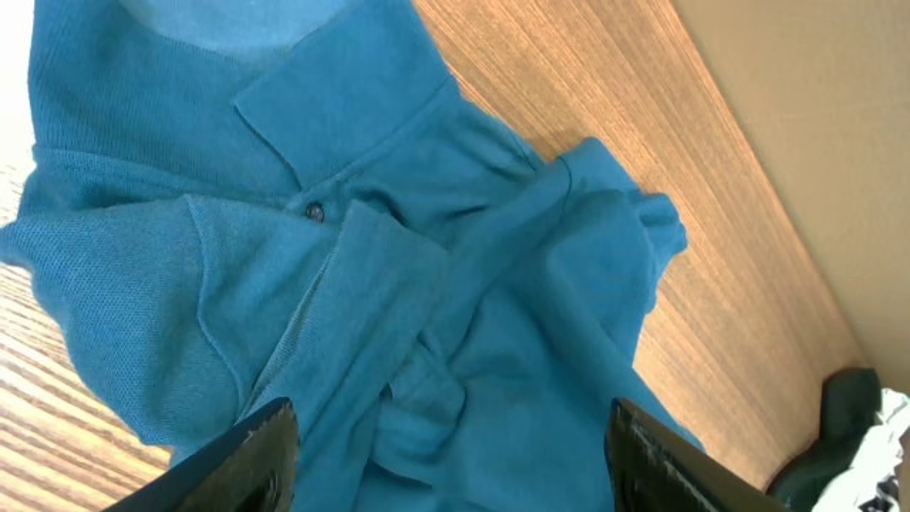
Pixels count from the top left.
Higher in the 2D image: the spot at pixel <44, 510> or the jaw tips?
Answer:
The jaw tips are higher in the 2D image.
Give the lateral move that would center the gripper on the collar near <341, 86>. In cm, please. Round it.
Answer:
Roughly 6 centimeters left.
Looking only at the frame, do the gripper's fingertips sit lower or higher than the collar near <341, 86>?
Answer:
The gripper's fingertips are lower in the frame.
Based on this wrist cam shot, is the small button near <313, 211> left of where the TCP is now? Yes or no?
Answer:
yes
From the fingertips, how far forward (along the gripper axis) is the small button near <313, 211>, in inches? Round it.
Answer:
6 inches forward.
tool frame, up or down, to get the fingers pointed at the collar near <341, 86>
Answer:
It's up in the gripper's frame.
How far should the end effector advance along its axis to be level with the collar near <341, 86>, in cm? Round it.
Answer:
Something like 20 centimeters.
